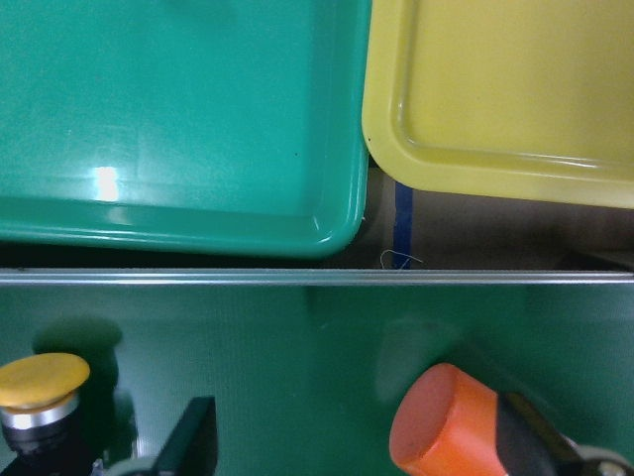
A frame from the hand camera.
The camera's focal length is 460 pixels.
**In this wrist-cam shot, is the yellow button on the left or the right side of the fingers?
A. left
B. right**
A

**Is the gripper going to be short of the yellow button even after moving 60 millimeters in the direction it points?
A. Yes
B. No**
B

